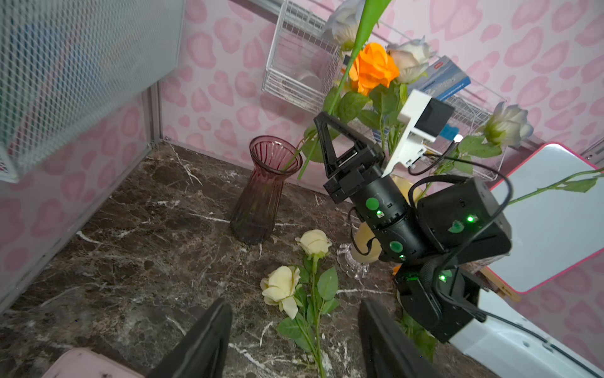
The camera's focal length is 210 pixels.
Q: How far sideways, vertically and forward or back is the small orange tulip from the tool tip? Answer in a sentence.
A: To land the fingertips on the small orange tulip, translate the gripper 0.103m right, 0.093m up and 0.246m forward.
Q: So how far away from us is the cream rose @ <277, 286> in this picture? Answer in a sentence.
A: From where the picture was taken, the cream rose @ <277, 286> is about 0.393m away.
Q: Which way to the cream rose @ <277, 286> from the tool tip, left or right? Answer in a sentence.
A: The cream rose @ <277, 286> lies to the gripper's left.
